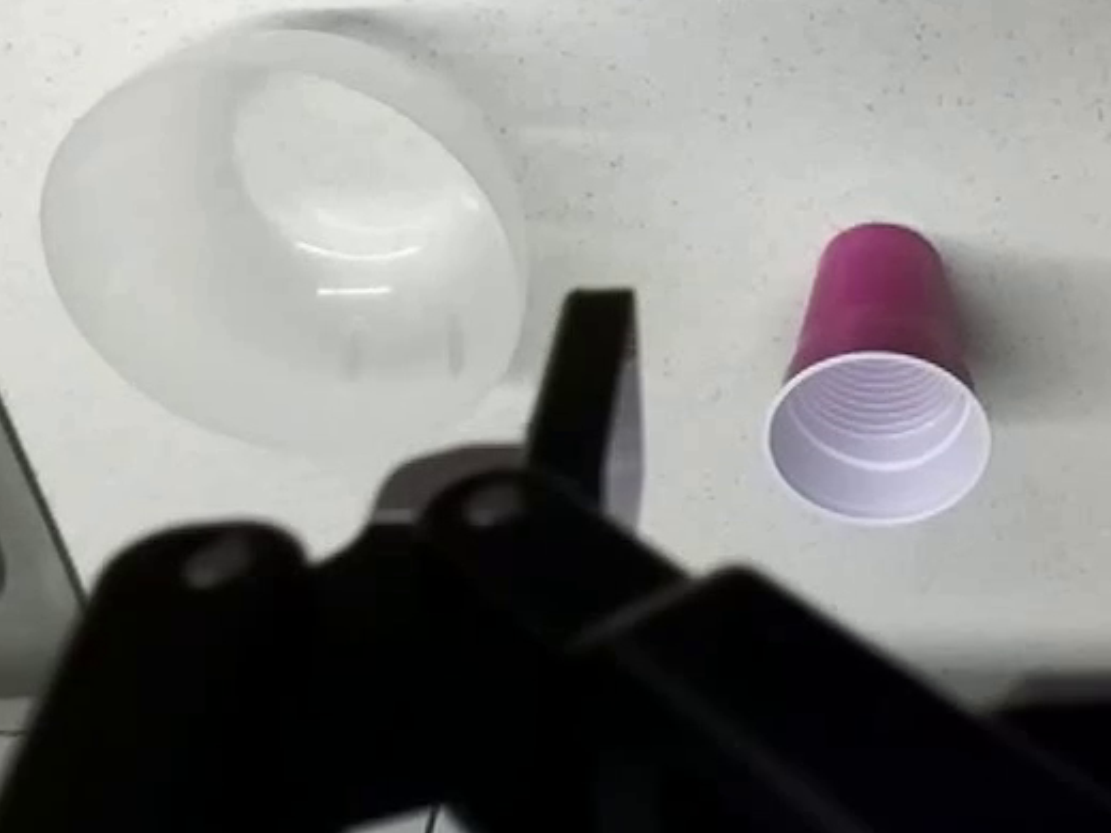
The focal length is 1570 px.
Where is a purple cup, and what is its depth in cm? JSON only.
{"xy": [881, 426], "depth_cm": 68.3}
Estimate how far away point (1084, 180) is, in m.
0.69
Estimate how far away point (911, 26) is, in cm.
65.5
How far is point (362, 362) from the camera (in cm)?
74.1
